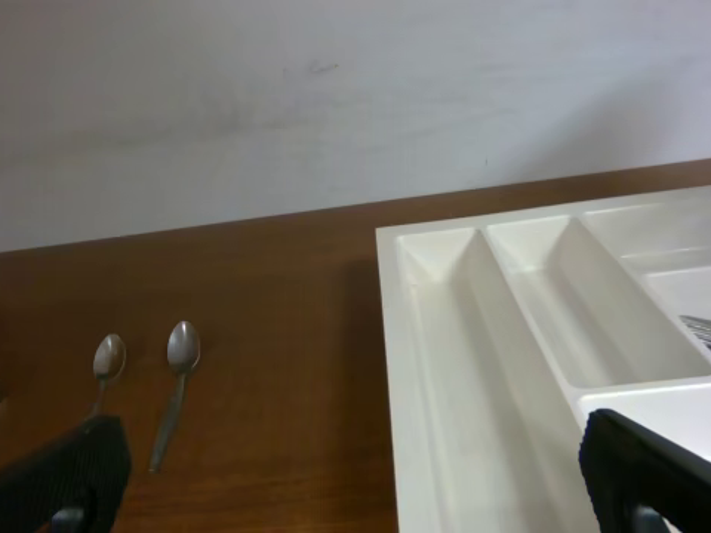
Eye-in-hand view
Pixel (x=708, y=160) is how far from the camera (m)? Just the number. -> 0.595
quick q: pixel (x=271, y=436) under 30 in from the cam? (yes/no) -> Yes.
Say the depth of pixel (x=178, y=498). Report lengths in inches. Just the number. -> 11.3
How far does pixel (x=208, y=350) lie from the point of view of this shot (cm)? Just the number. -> 41.0
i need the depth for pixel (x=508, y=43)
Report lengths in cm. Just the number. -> 53.9
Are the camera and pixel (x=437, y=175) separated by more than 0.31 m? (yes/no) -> Yes.
